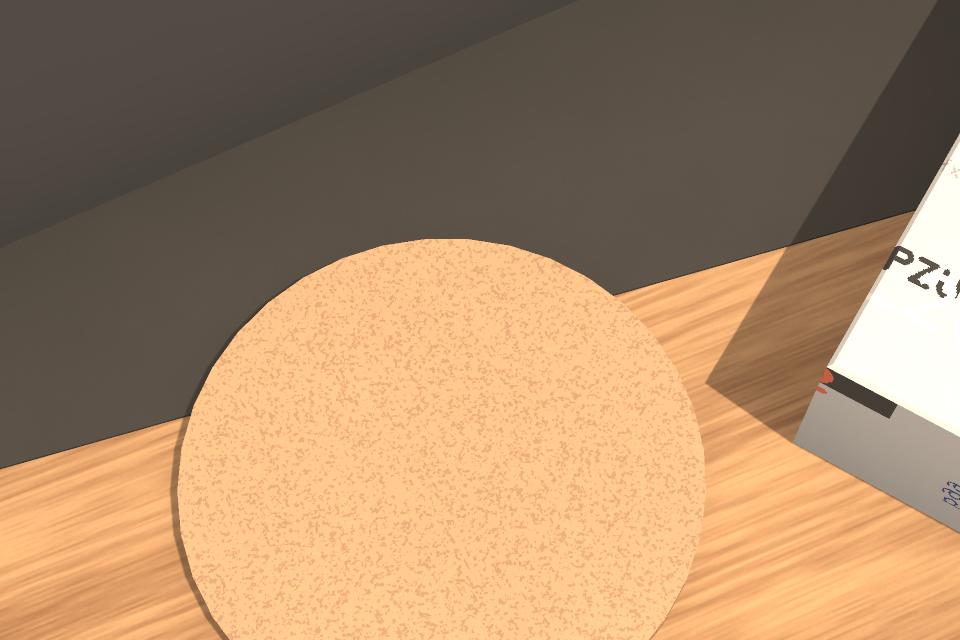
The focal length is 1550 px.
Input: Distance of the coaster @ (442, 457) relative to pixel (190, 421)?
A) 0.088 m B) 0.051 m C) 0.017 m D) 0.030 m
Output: B)
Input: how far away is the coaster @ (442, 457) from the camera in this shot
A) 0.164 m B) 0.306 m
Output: B)
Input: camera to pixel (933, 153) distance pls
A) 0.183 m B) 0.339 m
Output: B)
